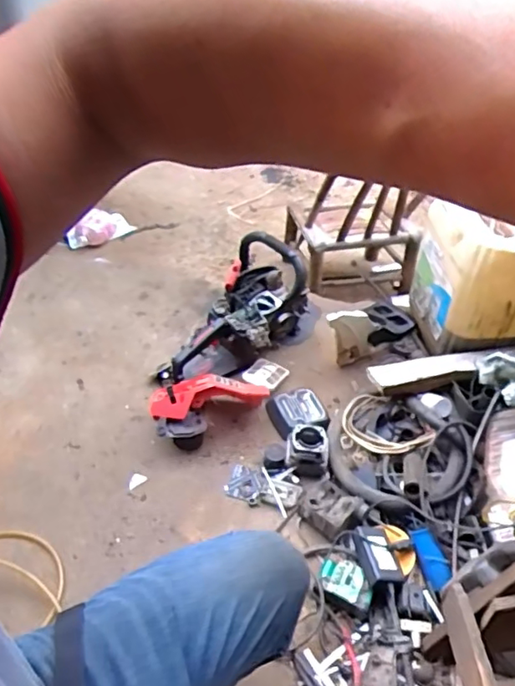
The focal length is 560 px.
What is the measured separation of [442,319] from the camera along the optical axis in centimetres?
127.3

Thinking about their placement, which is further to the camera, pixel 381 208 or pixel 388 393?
pixel 381 208

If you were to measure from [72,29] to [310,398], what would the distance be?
3.532ft

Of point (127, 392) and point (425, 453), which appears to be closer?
point (425, 453)

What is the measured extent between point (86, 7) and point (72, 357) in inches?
48.44

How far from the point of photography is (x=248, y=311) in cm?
133.4

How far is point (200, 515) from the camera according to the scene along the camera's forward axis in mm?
1065

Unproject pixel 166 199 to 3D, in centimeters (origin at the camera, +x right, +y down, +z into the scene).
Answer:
(-36.6, -57.9, 224.9)

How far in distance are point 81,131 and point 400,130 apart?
0.473 feet

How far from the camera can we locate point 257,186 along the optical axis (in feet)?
7.592

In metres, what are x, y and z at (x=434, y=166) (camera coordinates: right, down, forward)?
(0.050, -0.050, 0.162)

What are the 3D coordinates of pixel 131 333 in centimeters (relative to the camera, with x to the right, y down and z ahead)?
(-32.4, -2.3, 142.8)

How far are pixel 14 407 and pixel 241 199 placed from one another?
127.2 cm

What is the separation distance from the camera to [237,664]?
0.641 m

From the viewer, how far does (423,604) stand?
93.5cm

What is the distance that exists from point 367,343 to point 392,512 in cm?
43.1

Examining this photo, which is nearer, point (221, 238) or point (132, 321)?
point (132, 321)

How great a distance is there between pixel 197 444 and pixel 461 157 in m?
1.049

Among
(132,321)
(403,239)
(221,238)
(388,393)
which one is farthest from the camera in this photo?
(221,238)

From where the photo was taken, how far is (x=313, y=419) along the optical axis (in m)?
1.222

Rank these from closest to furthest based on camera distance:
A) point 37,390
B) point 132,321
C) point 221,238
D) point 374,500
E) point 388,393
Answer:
point 374,500 → point 388,393 → point 37,390 → point 132,321 → point 221,238

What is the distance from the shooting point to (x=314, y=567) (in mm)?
1005

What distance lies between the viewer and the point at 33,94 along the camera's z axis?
0.753 ft
